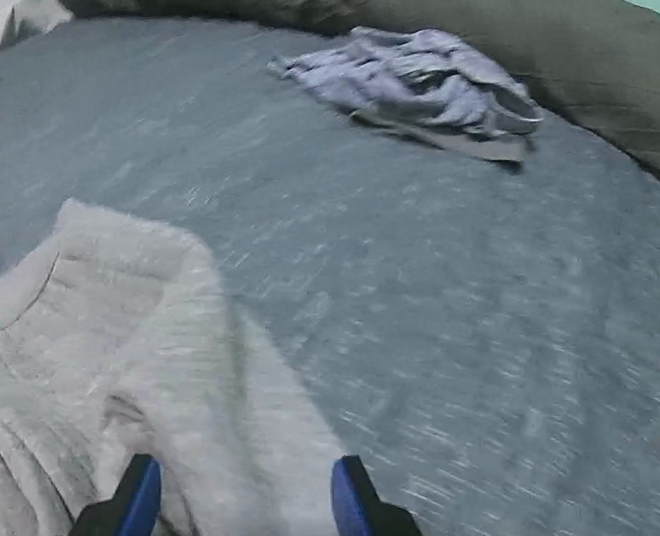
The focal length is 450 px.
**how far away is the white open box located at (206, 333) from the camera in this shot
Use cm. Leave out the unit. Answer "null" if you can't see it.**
null

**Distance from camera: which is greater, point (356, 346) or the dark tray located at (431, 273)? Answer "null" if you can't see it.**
null

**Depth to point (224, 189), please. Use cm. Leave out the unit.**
32.5

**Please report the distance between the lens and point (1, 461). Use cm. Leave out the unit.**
13.4

